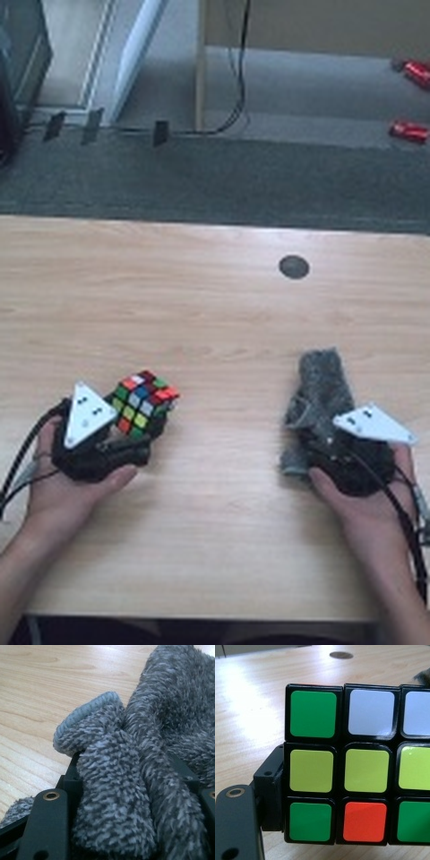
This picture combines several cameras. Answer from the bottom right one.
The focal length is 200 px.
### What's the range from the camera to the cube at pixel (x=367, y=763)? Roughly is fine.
Around 7 cm.

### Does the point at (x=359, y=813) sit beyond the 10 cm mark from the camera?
no

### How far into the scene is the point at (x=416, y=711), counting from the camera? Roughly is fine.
About 7 cm from the camera.

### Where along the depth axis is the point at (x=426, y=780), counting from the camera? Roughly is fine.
Roughly 7 cm.

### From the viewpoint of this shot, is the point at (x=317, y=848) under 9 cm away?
no

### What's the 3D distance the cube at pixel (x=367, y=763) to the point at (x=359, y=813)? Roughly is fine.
I'd say 2 cm.

